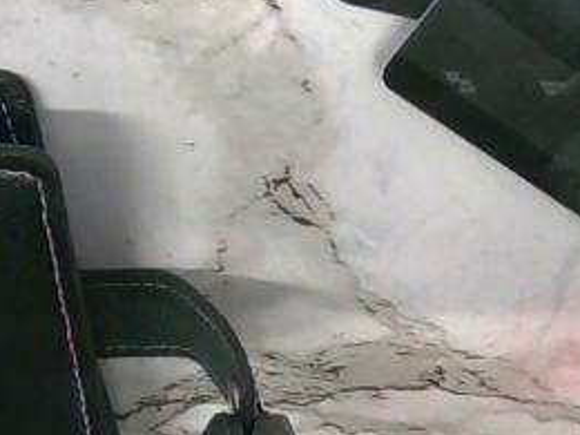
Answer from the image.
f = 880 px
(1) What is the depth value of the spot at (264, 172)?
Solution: roughly 0.152 m
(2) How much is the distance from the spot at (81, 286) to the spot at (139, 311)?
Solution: roughly 0.019 m
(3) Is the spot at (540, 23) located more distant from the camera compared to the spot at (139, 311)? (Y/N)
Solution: N
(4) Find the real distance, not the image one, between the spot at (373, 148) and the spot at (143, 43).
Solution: roughly 0.041 m
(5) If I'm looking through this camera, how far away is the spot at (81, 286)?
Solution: roughly 0.149 m
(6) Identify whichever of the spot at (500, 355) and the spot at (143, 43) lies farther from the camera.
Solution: the spot at (500, 355)
